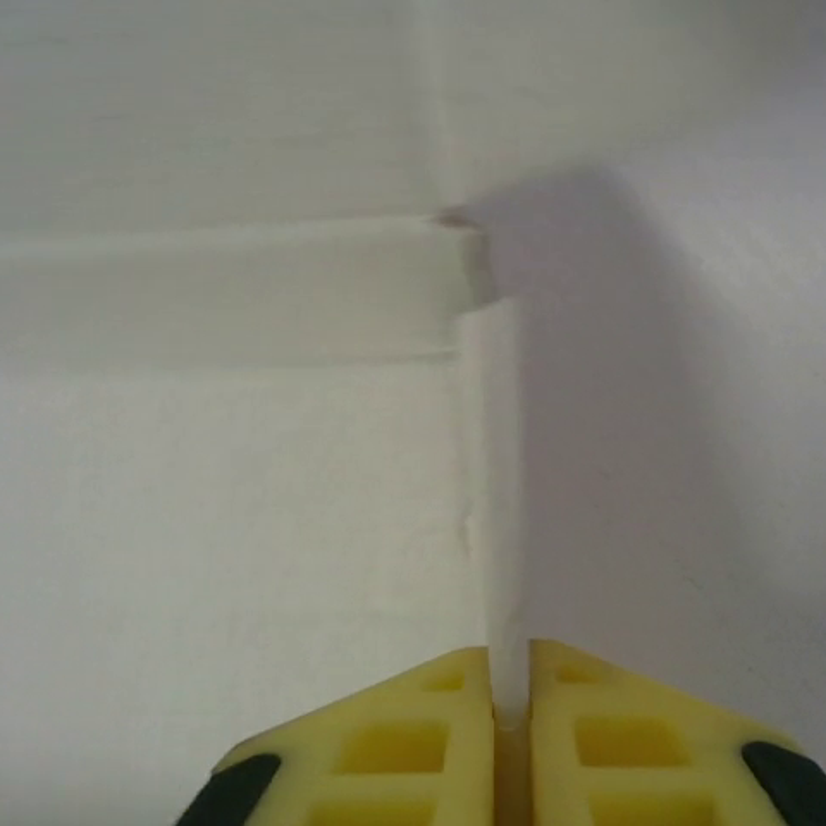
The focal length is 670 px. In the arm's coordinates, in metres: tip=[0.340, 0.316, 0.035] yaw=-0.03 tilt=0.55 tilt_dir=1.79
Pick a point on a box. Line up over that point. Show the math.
Box: pixel (200, 284)
Spot straight below the gripper: (515, 643)
Offset right in the image ~ -0.056 m
Offset up in the image ~ 0.061 m
Image right, in the arm's axes = (cos(yaw), sin(yaw)) = (cos(-0.03), sin(-0.03)) = (1.000, -0.030)
Image up, in the arm's axes = (-sin(yaw), cos(yaw)) = (0.030, 1.000)
Move = offset right * image right + offset up * image up = -0.056 * (1.000, -0.030) + 0.061 * (0.030, 1.000) = (-0.054, 0.063) m
Target = tip + move = (0.340, 0.316) + (-0.054, 0.063) = (0.286, 0.379) m
Length of the move = sqrt((-0.054)**2 + 0.063**2) = 0.083 m
Already lined up (within 0.02 m)? 0.083 >= 0.02, so no
